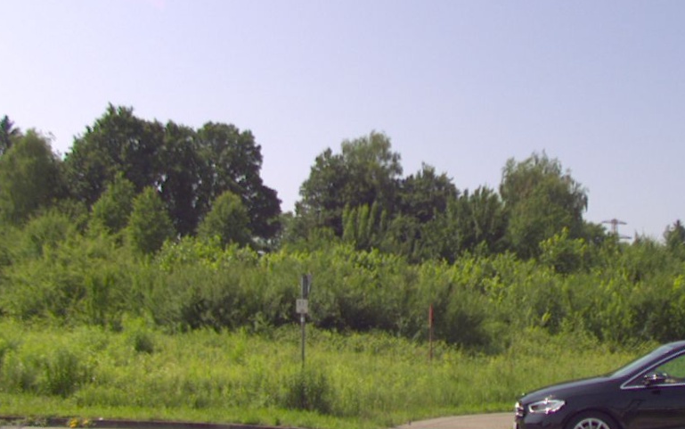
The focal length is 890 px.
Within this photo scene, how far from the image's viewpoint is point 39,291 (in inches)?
1229

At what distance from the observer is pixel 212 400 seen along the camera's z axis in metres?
16.5

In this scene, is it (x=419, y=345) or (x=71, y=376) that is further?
(x=419, y=345)

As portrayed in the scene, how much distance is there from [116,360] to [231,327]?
23.4 feet

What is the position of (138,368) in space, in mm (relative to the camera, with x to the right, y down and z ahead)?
(-4602, 3395, 19982)

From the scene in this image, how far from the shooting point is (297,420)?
47.3 feet

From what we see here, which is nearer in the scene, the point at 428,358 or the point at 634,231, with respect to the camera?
the point at 428,358

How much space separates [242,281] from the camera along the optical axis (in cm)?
2889

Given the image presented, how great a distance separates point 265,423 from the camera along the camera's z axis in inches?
561

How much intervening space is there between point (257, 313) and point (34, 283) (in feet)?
29.9

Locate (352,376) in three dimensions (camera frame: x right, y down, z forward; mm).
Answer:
(203, 3289, 18351)

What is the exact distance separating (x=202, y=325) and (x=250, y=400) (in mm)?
10603

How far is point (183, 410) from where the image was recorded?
52.5 feet

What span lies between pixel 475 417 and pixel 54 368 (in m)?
8.67

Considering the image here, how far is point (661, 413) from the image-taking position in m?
10.1

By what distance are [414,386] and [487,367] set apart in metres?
4.94

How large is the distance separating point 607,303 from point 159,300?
48.3 feet

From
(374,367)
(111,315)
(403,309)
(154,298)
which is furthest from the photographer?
(111,315)

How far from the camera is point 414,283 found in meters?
28.2

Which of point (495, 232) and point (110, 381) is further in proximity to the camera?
point (495, 232)

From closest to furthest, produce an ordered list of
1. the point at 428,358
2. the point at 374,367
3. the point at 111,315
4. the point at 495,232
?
the point at 374,367 → the point at 428,358 → the point at 111,315 → the point at 495,232

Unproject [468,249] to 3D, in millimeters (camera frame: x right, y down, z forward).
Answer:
(6131, 1669, 42982)

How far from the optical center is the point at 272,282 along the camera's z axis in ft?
104
